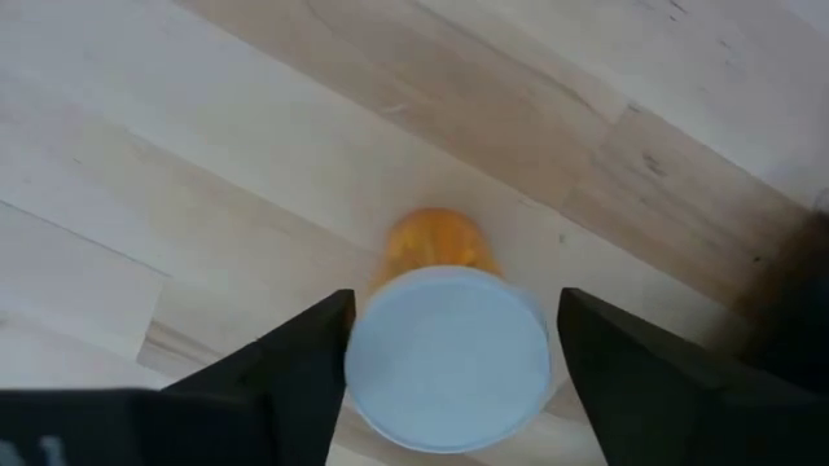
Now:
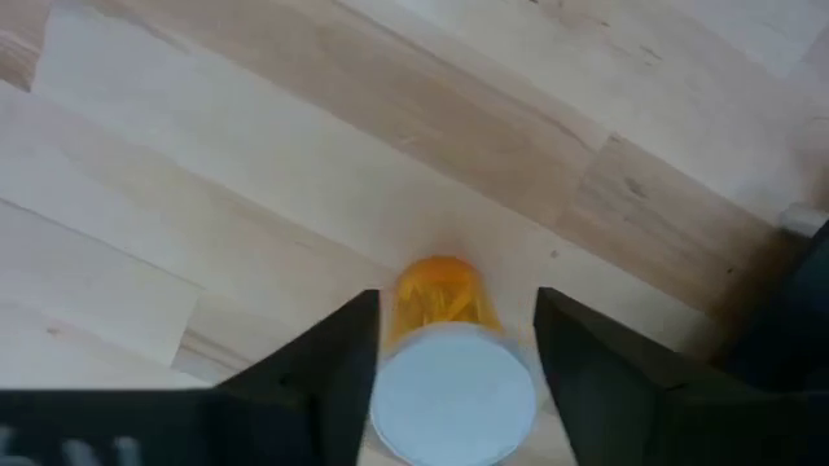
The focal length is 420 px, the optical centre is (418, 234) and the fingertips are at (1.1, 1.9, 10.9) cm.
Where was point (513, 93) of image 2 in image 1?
[518, 55]
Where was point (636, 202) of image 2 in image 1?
[654, 181]
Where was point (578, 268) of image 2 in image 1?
[589, 255]
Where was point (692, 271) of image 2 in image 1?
[714, 259]
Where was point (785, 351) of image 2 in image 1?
[821, 349]
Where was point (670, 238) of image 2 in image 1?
[690, 223]
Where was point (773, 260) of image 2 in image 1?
[807, 248]
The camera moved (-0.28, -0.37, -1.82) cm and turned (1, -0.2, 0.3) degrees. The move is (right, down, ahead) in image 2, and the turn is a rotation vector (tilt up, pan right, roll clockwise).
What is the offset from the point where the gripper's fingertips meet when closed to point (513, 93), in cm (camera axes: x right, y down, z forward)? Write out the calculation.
Match in image 1: (518, 55)
Lens distortion: small
Without the rotation = (518, 55) rotated by (-1, 0.2, -0.3) degrees = (518, 63)
Shift in y = 63 − 93 = -30 px
Pixels from centre = 63 − 234 = -171 px
Depth = (focal length × move down − pixels from centre × move ahead) / shift = (420 × (-0.37) − (-171) × (-1.82)) / (-30) = (-155.4 − 311.22) / (-30) = -466.62 / (-30) = 15.6 cm
Right of the camera = (x − centre x) × depth / focal length = (513 − 418) × 15.6 / 420 = 3.5 cm
Down from the camera = (y − centre y) × depth / focal length = (93 − 234) × 15.6 / 420 = -5.2 cm
From the fingertips = (right, down, depth) − fingertips = (3.5, -5.2, 15.6) − (1.1, 1.9, 10.9) = (2.4, -7.1, 4.7) cm
Would closing now pinch that exact spot? no
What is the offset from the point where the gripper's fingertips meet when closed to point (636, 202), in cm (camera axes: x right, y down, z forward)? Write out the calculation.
Match in image 1: (654, 181)
Lens distortion: small
Without the rotation = (654, 181) rotated by (-1, 0.2, -0.3) degrees = (655, 187)
Shift in x = 655 − 636 = 19 px
Pixels from centre = 655 − 418 = 237 px
Depth = (focal length × move right − pixels from centre × move ahead) / shift = (420 × (-0.28) − 237 × (-1.82)) / 19 = (-117.6 − (-431.34)) / 19 = 313.74 / 19 = 16.5 cm
Right of the camera = (x − centre x) × depth / focal length = (636 − 418) × 16.5 / 420 = 8.6 cm
Down from the camera = (y − centre y) × depth / focal length = (202 − 234) × 16.5 / 420 = -1.3 cm
From the fingertips = (right, down, depth) − fingertips = (8.6, -1.3, 16.5) − (1.1, 1.9, 10.9) = (7.5, -3.2, 5.6) cm
Would closing now pinch that exact spot? no
